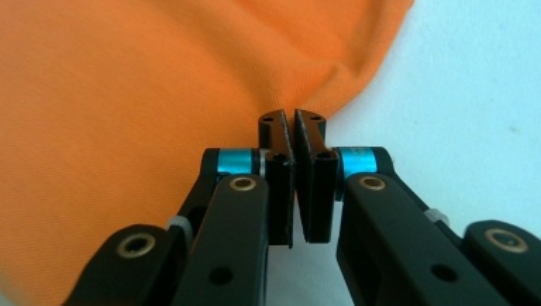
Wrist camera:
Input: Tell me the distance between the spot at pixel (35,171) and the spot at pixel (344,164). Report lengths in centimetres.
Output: 11 cm.
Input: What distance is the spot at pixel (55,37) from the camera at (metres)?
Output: 0.14 m.
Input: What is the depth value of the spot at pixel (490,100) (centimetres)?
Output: 13 cm.
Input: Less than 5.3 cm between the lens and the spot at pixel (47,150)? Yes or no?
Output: No.
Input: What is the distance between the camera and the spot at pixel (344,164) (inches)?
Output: 3 in.
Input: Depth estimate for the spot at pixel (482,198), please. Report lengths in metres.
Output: 0.11 m.
